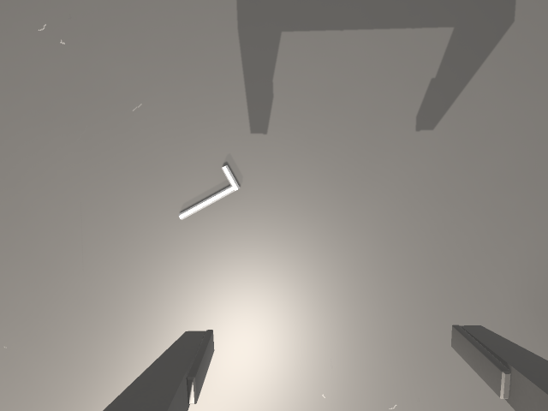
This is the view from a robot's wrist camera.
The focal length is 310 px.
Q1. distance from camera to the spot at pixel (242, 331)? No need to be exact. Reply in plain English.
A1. The spot at pixel (242, 331) sits about 23 cm away.

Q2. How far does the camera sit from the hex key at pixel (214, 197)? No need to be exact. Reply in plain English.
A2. It's roughly 21 cm from the lens.

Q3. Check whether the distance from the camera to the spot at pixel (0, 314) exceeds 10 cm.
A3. yes

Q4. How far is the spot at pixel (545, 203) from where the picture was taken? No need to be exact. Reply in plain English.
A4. Close to 21 cm.

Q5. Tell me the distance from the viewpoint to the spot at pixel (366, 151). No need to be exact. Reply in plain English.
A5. Somewhere near 21 cm.

